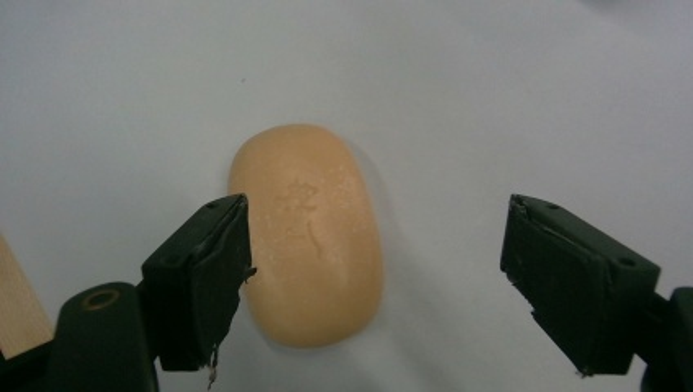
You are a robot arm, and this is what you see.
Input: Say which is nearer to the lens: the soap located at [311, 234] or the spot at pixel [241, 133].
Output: Out of the soap located at [311, 234] and the spot at pixel [241, 133], closest to the camera is the soap located at [311, 234].
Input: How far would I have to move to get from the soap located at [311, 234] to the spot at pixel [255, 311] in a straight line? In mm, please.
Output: The Euclidean distance from the soap located at [311, 234] to the spot at pixel [255, 311] measures 35 mm.
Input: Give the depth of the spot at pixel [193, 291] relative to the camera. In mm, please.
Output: Measured from the camera, the spot at pixel [193, 291] is 65 mm away.
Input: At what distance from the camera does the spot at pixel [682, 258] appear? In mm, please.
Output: The image puts the spot at pixel [682, 258] at a depth of 160 mm.
